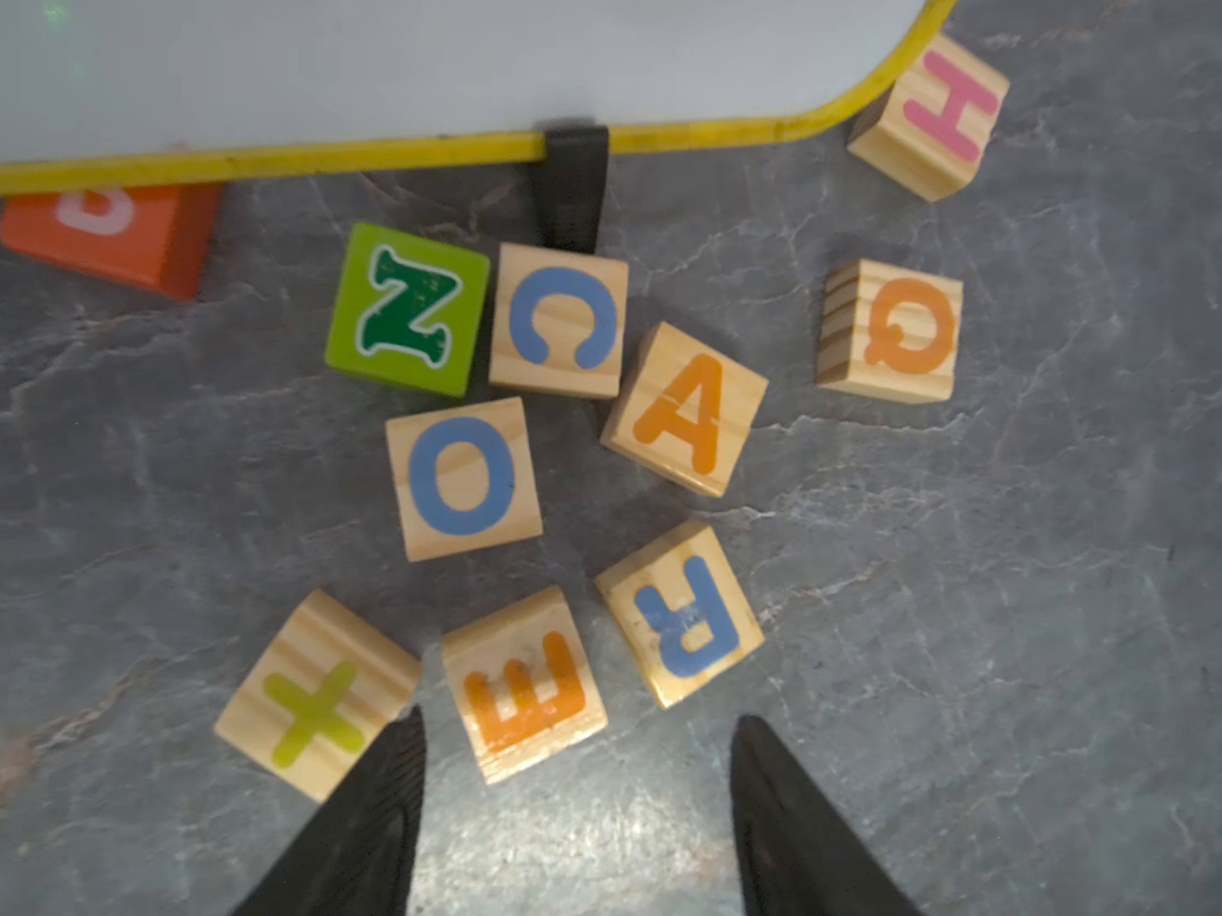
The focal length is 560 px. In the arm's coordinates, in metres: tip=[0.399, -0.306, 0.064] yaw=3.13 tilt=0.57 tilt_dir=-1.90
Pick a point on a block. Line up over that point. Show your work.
Block: pixel (685, 410)
Going straight down, the gripper lands at: (533, 685)
Gap right in the picture: about 0.035 m
Gap up in the picture: about 0.058 m
Picture right, in the arm's axes = (cos(yaw), sin(yaw)) = (cos(3.13), sin(3.13)) = (-1.000, 0.012)
Picture up, in the arm's axes = (-sin(yaw), cos(yaw)) = (-0.012, -1.000)
Move = gap right * picture right + gap up * picture up = 0.035 * (-1.000, 0.012) + 0.058 * (-0.012, -1.000) = (-0.036, -0.058) m
Goal = tip + move = (0.399, -0.306) + (-0.036, -0.058) = (0.363, -0.364) m
Distance to move = sqrt((-0.036)^2 + (-0.058)^2) = 0.068 m
Lined up before moving (within 0.02 m)? 0.068 >= 0.02, so no
